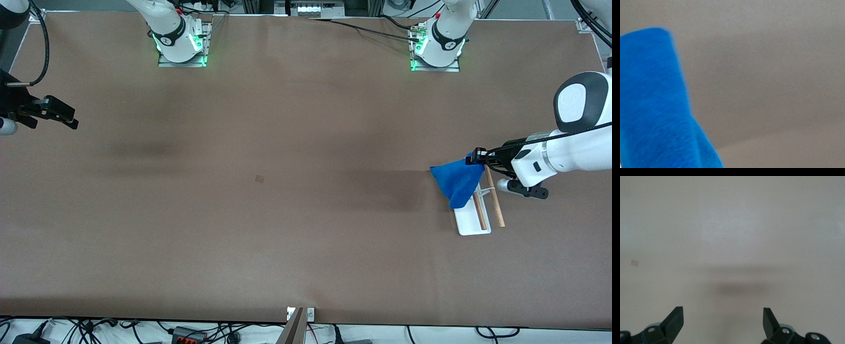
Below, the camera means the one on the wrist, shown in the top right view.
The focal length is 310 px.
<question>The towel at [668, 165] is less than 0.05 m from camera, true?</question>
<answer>no</answer>
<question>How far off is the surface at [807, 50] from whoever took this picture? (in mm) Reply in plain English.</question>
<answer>Relative to the camera, the surface at [807, 50] sits at a depth of 442 mm.</answer>
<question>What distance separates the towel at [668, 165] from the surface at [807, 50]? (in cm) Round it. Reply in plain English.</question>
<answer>The estimated distance from the surface at [807, 50] to the towel at [668, 165] is 35 cm.</answer>
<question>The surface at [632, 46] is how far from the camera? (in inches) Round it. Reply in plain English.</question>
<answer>Seen from the camera, the surface at [632, 46] lies at a depth of 6 in.</answer>
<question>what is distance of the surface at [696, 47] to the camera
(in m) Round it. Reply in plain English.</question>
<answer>From the viewpoint of this photo, the surface at [696, 47] is 0.39 m away.</answer>
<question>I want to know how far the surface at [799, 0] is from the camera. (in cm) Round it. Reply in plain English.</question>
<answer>Measured from the camera, the surface at [799, 0] is 42 cm away.</answer>
